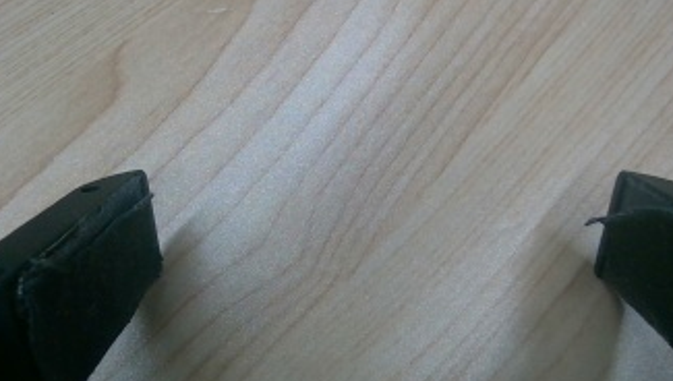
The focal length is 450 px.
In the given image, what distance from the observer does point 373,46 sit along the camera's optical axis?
0.394 feet

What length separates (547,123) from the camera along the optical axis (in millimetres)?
110

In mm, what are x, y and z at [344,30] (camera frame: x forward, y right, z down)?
(122, 2, -43)

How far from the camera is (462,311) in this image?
0.303 feet

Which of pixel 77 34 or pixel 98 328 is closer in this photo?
pixel 98 328

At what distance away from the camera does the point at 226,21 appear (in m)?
0.12

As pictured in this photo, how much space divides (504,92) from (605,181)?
3.2 cm

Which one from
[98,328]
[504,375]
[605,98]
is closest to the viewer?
[98,328]

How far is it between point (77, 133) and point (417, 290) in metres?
0.09

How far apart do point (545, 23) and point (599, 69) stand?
0.02 m

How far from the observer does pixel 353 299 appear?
93 mm

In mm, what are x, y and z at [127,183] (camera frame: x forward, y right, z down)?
(79, -36, -1)

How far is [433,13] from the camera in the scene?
0.408 ft

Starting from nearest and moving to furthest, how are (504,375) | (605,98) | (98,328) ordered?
1. (98,328)
2. (504,375)
3. (605,98)

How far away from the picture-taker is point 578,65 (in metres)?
0.12

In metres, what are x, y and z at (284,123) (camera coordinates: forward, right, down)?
(0.111, -0.013, -0.016)

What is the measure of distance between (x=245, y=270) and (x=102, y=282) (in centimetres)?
3.3

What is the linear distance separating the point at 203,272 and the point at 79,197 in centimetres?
3.0

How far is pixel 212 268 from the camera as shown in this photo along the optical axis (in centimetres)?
9.6

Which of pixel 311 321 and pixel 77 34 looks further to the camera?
pixel 77 34

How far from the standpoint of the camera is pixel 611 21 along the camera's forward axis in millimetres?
123

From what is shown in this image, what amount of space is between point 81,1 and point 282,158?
0.253 ft

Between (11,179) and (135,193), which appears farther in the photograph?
(11,179)
